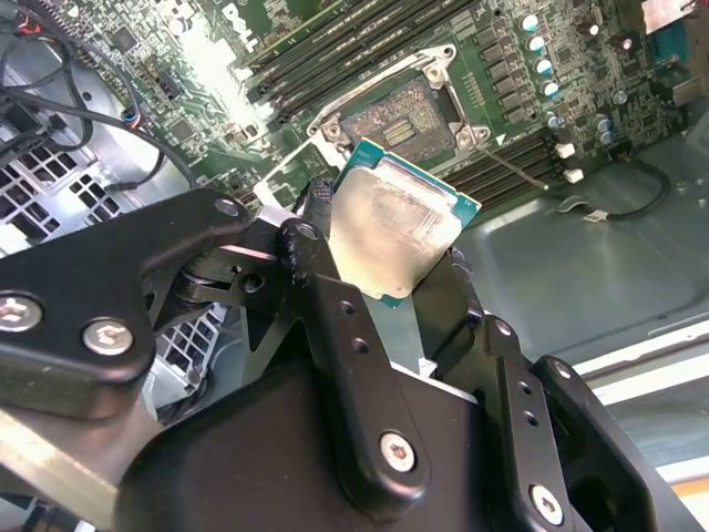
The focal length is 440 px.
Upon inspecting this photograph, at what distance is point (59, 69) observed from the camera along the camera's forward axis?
0.852ft

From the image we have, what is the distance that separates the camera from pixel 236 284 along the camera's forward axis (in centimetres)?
10.4

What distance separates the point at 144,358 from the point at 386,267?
0.099 m

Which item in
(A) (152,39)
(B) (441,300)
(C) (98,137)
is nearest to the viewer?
(B) (441,300)

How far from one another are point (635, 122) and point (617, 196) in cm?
5.1

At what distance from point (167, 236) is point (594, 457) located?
9.9cm

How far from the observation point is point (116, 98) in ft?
0.904

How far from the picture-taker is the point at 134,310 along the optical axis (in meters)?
0.066

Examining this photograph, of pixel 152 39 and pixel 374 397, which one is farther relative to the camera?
pixel 152 39

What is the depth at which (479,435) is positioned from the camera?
0.083m

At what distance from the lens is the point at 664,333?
18.9cm

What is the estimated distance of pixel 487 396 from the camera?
0.302ft

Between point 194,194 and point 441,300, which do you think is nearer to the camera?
point 194,194

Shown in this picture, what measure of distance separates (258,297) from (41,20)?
251mm

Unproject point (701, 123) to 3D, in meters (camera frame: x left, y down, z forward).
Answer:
(-0.182, -0.073, 0.226)

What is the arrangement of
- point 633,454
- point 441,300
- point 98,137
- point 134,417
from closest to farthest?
1. point 134,417
2. point 633,454
3. point 441,300
4. point 98,137

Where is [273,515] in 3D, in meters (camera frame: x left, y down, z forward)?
(0.010, 0.031, 0.054)

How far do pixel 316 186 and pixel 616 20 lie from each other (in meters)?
0.221

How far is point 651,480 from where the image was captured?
0.281ft

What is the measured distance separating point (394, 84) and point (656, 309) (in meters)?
0.186

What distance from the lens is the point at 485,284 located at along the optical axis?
0.278 metres

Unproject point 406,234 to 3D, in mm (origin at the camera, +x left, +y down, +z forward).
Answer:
(-17, -10, 143)
